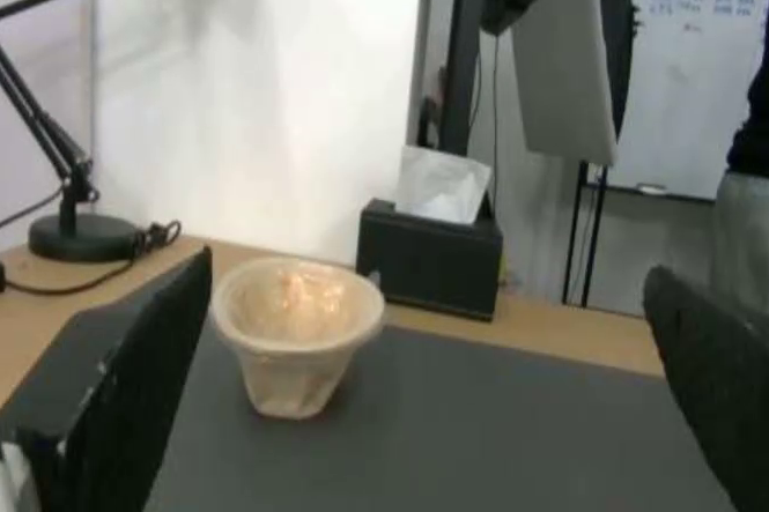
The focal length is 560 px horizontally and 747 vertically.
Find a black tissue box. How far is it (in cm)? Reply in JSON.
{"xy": [440, 267], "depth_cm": 76.7}
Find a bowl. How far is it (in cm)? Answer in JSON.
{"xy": [293, 319], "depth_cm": 56.7}
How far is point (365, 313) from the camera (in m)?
0.536
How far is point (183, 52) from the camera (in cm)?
91.7
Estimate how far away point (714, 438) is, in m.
0.106
